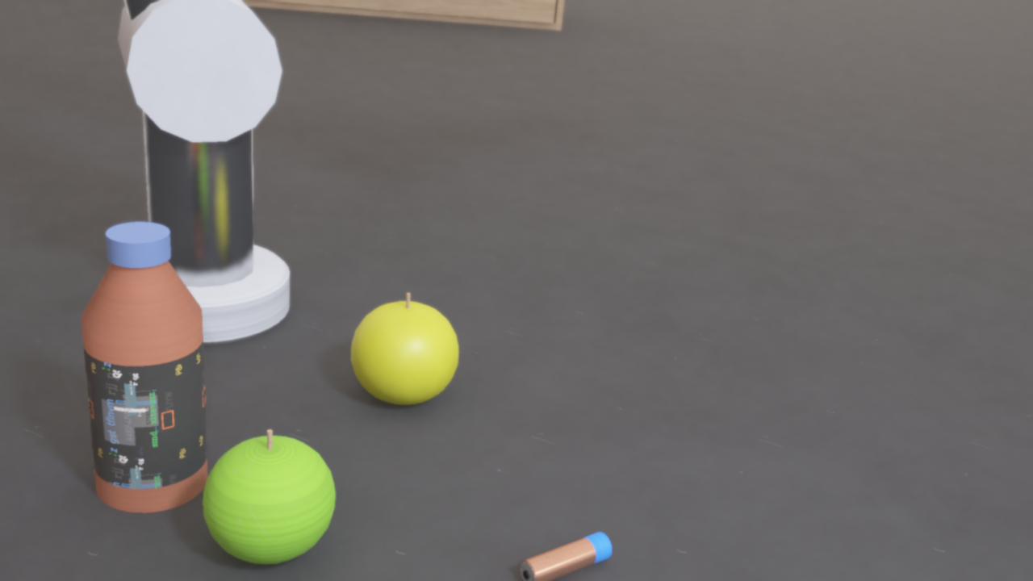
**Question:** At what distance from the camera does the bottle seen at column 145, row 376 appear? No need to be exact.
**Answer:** Depth: 50cm.

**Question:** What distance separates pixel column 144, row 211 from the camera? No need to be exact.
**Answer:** Roughly 94cm from the viewpoint.

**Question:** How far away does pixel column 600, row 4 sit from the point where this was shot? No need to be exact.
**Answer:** Roughly 265cm from the viewpoint.

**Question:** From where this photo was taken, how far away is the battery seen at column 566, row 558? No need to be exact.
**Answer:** It's roughly 51cm from the lens.

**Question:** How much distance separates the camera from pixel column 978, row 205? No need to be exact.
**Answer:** 123cm, roughly.

